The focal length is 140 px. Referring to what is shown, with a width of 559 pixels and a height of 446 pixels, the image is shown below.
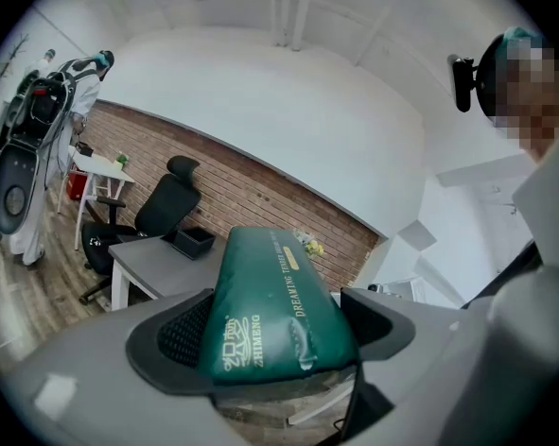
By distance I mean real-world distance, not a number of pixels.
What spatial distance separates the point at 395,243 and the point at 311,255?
2.347ft

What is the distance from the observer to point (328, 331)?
0.064 metres

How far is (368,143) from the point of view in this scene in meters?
0.932

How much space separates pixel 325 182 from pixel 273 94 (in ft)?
2.637

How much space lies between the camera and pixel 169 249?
0.500m

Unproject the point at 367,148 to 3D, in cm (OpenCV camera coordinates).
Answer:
(68.1, -57.6, 93.3)

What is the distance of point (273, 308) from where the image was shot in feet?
0.245

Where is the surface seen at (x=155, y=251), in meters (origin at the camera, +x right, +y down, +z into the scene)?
(-0.474, 0.109, 0.434)

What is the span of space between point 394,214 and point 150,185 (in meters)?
2.087

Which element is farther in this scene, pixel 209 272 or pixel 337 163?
pixel 337 163

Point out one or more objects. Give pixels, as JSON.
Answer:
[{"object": "black box", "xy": [197, 241]}]

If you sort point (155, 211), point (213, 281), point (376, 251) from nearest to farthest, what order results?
point (213, 281) < point (155, 211) < point (376, 251)

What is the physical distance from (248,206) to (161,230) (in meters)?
0.658

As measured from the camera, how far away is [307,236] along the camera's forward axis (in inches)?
34.14

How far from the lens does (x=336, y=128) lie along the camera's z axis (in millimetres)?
917

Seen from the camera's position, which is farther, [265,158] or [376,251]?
[376,251]

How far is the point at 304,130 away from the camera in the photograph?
0.909 meters

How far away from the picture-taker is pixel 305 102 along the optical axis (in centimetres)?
89.9
